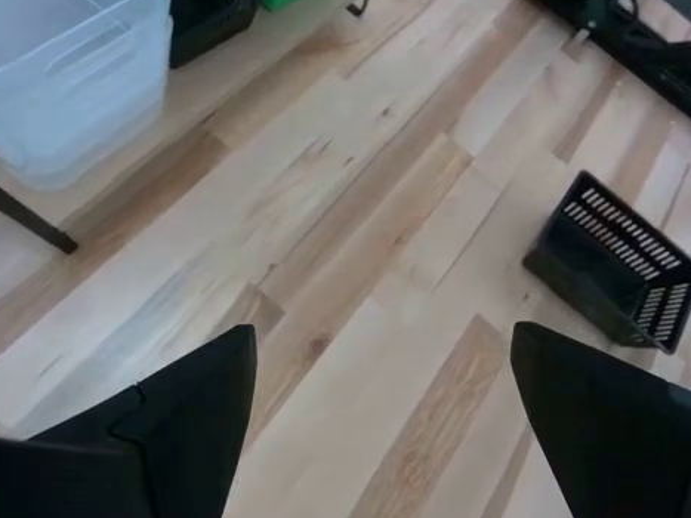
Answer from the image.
viewer distance to the spot at pixel (x=415, y=141):
49.8 cm
estimated depth of the spot at pixel (x=88, y=472):
4.8 cm
the spot at pixel (x=676, y=55) camera distance:
61.6 cm
depth reading for the spot at pixel (x=410, y=86):
52.4 cm
the spot at pixel (x=258, y=289) depth estimate:
39.3 cm
depth at the spot at pixel (x=179, y=123):
37.7 cm
the spot at pixel (x=170, y=332) z distance from camera:
36.2 cm
